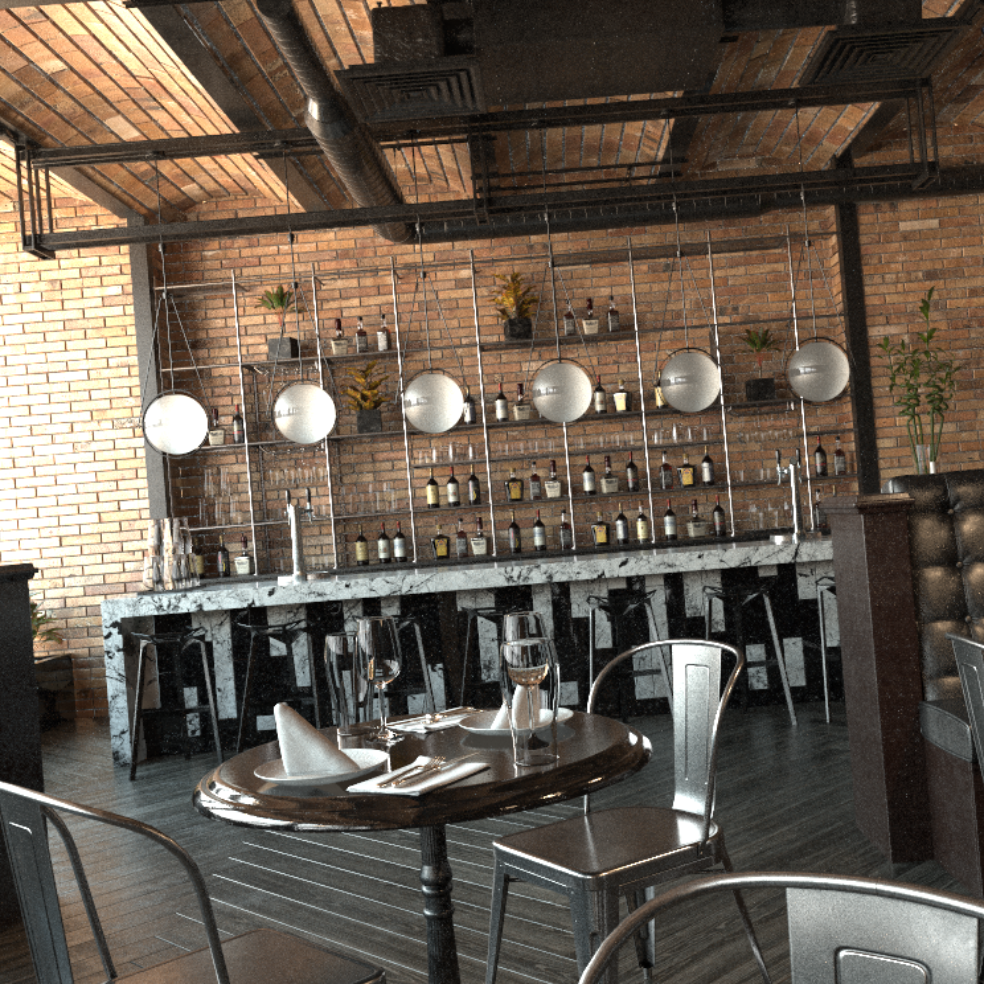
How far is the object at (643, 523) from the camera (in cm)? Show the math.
Opposite edges: (642, 507), (644, 543)
Physical size ≈ 26.1 cm
Size in the image = √((644 − 642)² + (543 − 507)²) = 36 px
Focal length ≈ 1170 px
Depth = focal length × physical size / size in the image = 1170 × 26.1 / 36 = 848.2 cm
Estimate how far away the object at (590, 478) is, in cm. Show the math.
Opposite edges: (587, 456), (590, 495)
Physical size ≈ 28.3 cm
Size in the image = √((590 − 587)² + (495 − 456)²) = 39 px
Depth = focal length × physical size / size in the image = 1170 × 28.3 / 39 = 849.0 cm
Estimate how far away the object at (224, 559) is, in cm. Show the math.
Opposite edges: (222, 536), (222, 577)
Physical size ≈ 29.4 cm
Size in the image = 577 − 536 = 41 px
Depth = focal length × physical size / size in the image = 1170 × 29.4 / 41 = 839.0 cm
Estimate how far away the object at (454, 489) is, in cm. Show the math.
Opposite edges: (452, 466), (455, 506)
Physical size ≈ 29.3 cm
Size in the image = √((455 − 452)² + (506 − 466)²) = 40 px
Depth = focal length × physical size / size in the image = 1170 × 29.3 / 40 = 857.0 cm
